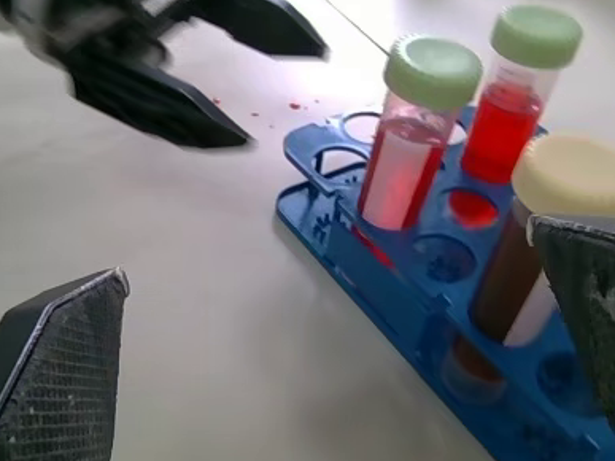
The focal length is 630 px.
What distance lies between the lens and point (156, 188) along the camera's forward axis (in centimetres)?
33.9

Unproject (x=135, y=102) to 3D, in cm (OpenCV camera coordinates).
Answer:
(-6.8, -5.1, 24.5)

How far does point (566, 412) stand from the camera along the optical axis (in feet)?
0.692

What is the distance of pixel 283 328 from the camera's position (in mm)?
285

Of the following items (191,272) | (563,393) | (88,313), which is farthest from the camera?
(191,272)

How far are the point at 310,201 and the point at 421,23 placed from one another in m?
0.251

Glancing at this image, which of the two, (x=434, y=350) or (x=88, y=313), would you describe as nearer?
(x=88, y=313)

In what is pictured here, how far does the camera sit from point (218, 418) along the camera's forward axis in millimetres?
247

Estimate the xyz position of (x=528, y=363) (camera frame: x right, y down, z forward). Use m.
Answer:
(0.076, 0.046, 0.219)

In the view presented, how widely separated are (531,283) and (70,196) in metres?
0.233

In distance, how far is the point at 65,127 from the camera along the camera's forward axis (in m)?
0.362

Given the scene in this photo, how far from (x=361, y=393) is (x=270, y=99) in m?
0.217

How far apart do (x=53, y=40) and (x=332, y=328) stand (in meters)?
0.172

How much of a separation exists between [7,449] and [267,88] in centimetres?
37.8

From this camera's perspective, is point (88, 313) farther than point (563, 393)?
No

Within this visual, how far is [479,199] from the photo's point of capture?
276 millimetres

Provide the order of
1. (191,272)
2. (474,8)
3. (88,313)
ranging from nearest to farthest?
1. (88,313)
2. (191,272)
3. (474,8)

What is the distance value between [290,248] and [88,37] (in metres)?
0.139

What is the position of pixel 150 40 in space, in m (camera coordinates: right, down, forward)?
(-0.069, -0.083, 0.272)

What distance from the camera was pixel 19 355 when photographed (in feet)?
0.222

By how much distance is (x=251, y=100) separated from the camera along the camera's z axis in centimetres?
40.7

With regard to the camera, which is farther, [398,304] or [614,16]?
[614,16]

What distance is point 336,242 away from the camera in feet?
0.979
